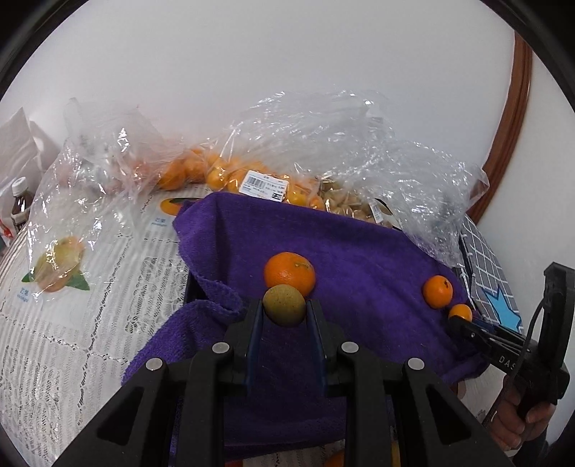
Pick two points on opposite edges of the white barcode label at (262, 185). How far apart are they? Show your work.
Real size ≈ 6.0 cm
Opposite edges: (242, 181), (286, 191)
Apparent size = √((286 − 242)² + (191 − 181)²) = 45 px
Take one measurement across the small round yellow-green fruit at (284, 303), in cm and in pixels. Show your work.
Real size ≈ 2.4 cm
Opposite edges: (284, 284), (284, 326)
Apparent size = 326 − 284 = 42 px
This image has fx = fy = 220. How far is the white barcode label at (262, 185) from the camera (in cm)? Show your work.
Distance from the camera = focal length × real size ÷ apparent size = 220 × 6.0 ÷ 45 = 29.3 cm
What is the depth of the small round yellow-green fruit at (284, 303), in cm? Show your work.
Distance from the camera = focal length × real size ÷ apparent size = 220 × 2.4 ÷ 42 = 12.6 cm
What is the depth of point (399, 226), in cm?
28.9
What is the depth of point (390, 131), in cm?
34.3
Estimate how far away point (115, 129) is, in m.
0.170
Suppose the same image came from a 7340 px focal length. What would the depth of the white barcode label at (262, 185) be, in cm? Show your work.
Distance from the camera = focal length × real size ÷ apparent size = 7340 × 6.0 ÷ 45 = 978.7 cm
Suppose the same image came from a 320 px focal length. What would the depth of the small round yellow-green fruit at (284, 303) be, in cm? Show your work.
Distance from the camera = focal length × real size ÷ apparent size = 320 × 2.4 ÷ 42 = 18.3 cm
